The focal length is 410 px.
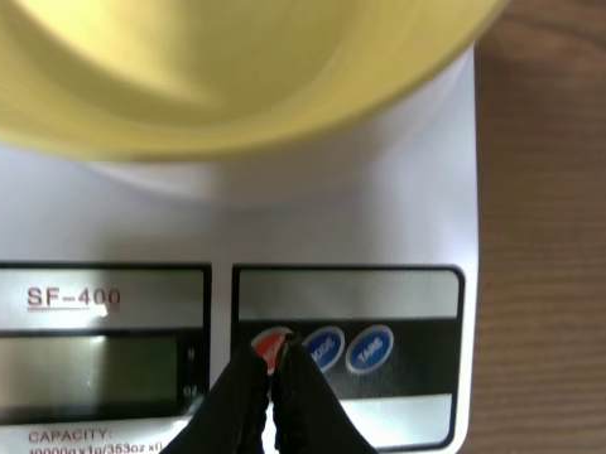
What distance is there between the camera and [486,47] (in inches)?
6.16

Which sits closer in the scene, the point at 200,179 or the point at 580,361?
the point at 200,179

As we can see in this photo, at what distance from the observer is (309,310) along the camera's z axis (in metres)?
0.114

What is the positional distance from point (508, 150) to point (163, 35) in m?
0.125

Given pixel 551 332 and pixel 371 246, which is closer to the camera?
pixel 371 246

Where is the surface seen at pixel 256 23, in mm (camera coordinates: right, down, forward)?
(-12, -54, 107)

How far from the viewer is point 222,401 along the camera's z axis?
6.7 centimetres

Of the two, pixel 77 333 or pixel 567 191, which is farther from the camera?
pixel 567 191

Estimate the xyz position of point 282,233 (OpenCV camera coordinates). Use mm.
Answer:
(-6, 2, 111)

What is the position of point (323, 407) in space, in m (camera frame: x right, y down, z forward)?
(0.003, 0.029, 0.066)

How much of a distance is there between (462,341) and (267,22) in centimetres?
10.6

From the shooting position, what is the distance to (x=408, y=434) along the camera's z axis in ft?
0.401

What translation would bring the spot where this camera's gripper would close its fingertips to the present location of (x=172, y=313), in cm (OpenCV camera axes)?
(-2.7, -1.1, 1.1)

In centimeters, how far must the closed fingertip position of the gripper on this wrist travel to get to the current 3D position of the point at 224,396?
2.8

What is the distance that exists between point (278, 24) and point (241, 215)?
5.1 centimetres

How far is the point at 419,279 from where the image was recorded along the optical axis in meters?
0.121

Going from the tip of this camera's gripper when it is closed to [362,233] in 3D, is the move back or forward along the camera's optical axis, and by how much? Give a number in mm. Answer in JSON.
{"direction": "forward", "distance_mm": 22}

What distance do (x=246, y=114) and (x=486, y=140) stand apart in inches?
3.79

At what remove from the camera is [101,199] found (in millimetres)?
101

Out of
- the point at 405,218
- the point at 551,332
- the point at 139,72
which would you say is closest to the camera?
the point at 139,72

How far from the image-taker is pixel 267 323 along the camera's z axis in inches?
4.38

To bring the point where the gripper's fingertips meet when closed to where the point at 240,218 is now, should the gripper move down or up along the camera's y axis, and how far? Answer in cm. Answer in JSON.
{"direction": "up", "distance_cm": 3.6}

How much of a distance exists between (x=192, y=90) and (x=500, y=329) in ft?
0.427

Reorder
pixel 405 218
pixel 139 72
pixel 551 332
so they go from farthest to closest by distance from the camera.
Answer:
pixel 551 332 → pixel 405 218 → pixel 139 72

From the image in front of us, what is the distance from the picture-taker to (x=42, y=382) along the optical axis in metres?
0.099

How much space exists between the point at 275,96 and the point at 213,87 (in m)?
0.016

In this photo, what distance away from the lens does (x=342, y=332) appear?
116mm
